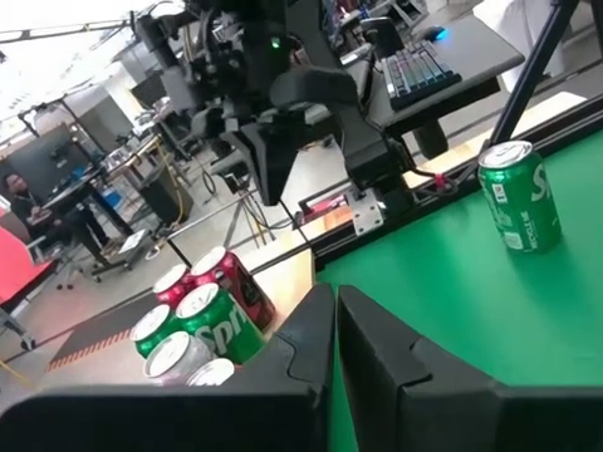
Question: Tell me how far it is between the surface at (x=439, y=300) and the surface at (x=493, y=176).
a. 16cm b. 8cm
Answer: a

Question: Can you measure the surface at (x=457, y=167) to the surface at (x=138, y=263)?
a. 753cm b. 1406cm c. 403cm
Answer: c

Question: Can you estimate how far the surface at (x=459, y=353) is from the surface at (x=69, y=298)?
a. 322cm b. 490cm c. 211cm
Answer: b

